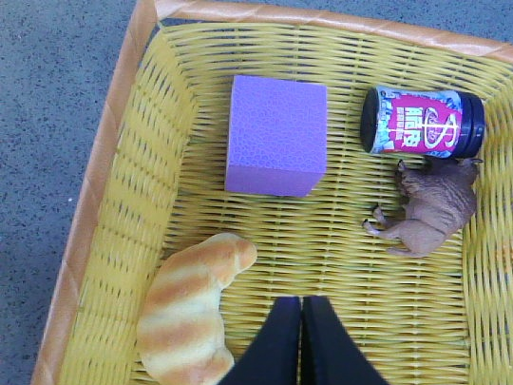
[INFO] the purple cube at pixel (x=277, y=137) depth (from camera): 287 mm
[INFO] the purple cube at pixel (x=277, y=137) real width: 60 mm
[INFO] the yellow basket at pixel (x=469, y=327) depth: 324 mm
